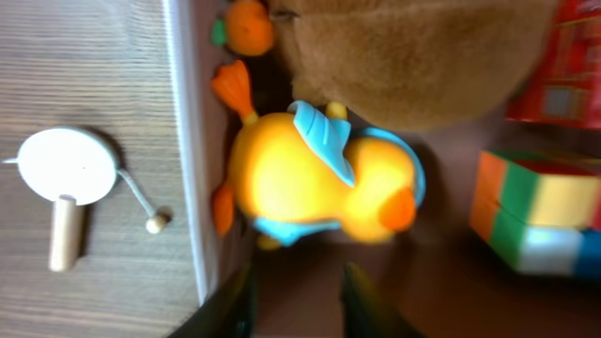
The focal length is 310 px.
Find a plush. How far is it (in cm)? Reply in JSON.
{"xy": [420, 61], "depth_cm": 9.7}
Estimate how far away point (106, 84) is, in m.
0.179
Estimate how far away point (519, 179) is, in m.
0.144
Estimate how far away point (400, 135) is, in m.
0.178
